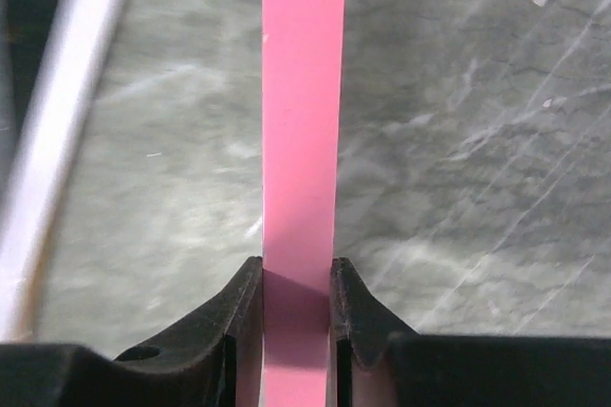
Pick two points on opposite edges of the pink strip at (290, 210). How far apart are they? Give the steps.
Real size ≈ 1.9 cm
Endpoints: (263, 210), (333, 210)
Size in pixels = 333 - 263 = 70 px
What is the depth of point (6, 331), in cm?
21.1
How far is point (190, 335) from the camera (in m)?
0.081
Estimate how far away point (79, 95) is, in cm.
17.4
